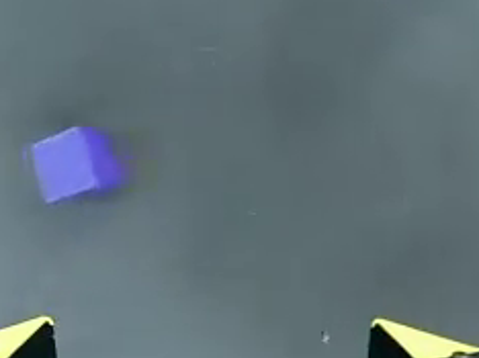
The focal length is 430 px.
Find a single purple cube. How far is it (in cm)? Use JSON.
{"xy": [76, 164], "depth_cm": 19.1}
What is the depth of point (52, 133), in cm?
22.5
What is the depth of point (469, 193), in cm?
18.8
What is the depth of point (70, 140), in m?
0.191
